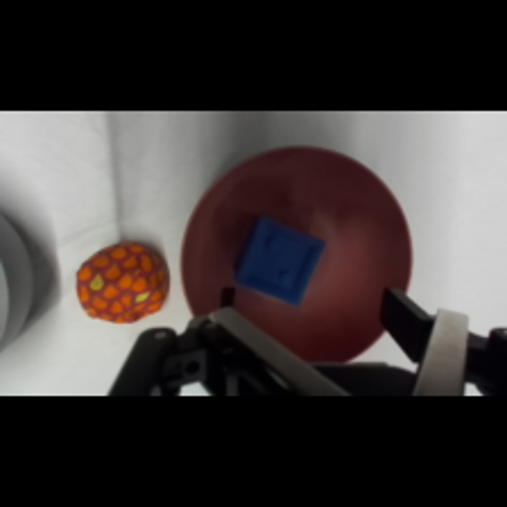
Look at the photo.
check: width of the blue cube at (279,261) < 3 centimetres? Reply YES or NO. NO
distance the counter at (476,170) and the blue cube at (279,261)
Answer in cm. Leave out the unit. 21.5
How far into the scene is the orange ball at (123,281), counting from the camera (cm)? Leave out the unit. 20.4
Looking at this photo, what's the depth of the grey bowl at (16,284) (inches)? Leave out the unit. 8.2
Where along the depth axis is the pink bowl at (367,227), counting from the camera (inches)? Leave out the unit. 9.1
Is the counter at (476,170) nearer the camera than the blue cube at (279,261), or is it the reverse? blue cube
